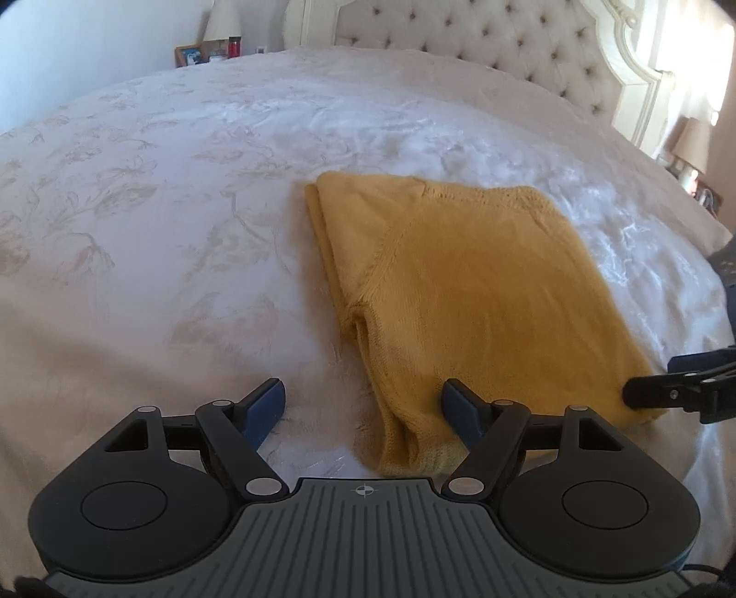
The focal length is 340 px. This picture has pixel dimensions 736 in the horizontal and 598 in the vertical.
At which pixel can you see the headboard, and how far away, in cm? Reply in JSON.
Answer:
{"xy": [482, 41], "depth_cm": 103.8}

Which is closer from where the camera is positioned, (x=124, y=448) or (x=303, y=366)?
(x=124, y=448)

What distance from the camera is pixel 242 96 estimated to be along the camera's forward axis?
51.7 centimetres

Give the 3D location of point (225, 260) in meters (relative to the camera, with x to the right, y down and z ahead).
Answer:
(-0.086, -0.031, 0.200)

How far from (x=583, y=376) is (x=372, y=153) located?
1.028 feet

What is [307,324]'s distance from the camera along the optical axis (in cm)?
17.3

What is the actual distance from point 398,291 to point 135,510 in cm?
14.6

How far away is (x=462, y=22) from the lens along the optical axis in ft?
3.31

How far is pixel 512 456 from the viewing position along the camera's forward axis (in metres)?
0.07

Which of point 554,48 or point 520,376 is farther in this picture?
point 554,48

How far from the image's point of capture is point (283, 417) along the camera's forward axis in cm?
13.6

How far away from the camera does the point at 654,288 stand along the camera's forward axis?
271 millimetres

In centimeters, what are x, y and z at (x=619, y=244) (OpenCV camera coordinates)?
(31.3, -8.0, 32.9)

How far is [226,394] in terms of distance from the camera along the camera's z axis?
141 mm

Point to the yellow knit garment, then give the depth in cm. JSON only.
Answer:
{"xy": [464, 295], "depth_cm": 17.6}

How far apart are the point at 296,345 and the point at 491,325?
98 mm

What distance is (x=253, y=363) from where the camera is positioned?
0.15m

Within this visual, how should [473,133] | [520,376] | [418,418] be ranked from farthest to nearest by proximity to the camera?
1. [473,133]
2. [520,376]
3. [418,418]

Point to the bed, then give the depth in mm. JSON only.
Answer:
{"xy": [161, 221], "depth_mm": 219}

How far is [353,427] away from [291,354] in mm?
46
